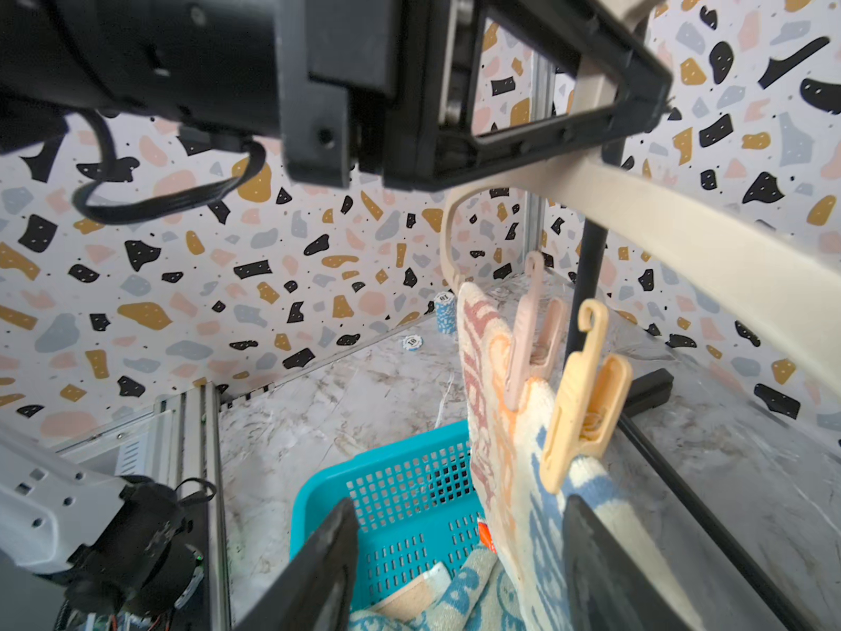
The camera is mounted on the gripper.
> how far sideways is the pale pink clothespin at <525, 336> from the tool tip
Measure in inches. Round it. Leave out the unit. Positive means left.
-1
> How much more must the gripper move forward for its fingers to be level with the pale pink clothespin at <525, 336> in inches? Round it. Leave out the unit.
3
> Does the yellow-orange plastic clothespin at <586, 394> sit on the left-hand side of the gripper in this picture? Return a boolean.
false
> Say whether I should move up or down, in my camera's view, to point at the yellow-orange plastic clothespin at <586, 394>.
up
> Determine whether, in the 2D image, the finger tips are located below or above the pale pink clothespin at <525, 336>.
below
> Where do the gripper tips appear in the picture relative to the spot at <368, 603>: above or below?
above
